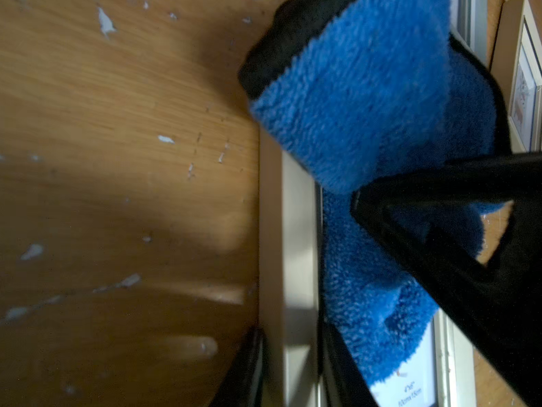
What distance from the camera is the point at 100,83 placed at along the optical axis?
7.8cm

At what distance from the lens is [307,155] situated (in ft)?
0.253

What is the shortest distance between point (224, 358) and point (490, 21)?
1.358ft

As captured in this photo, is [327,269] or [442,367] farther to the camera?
[442,367]

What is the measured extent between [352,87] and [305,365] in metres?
0.090

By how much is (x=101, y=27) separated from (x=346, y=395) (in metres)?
0.128

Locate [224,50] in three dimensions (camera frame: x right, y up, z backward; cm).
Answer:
(-1.9, 6.0, -9.7)

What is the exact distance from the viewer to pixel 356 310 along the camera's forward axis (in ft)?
0.302

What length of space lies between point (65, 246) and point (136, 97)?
0.049 m

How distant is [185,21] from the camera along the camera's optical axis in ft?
0.297

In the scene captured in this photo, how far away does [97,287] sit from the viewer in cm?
7.5

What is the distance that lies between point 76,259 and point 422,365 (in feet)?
0.602

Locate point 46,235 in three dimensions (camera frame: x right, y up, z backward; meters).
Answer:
(-0.064, -0.009, -0.070)

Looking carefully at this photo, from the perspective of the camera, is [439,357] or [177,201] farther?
[439,357]

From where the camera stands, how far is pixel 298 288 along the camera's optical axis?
0.085 m

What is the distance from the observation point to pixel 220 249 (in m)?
0.092

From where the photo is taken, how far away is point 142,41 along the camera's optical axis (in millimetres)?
84

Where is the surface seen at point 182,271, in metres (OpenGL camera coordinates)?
(-0.032, -0.023, -0.086)

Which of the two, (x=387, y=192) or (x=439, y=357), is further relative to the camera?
(x=439, y=357)

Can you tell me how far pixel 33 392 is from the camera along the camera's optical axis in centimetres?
6.7

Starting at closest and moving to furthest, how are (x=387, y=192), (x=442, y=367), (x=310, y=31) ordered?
(x=310, y=31) < (x=387, y=192) < (x=442, y=367)

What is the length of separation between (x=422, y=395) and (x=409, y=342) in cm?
7.3

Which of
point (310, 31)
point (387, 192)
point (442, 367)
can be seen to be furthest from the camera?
point (442, 367)
